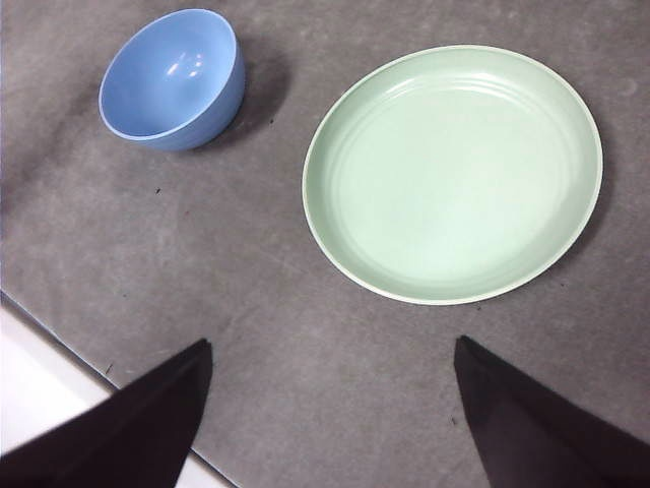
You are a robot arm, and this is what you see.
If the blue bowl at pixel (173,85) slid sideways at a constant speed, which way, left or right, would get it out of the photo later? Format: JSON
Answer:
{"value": "right"}
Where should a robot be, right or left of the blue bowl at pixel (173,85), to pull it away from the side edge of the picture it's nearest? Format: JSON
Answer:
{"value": "right"}
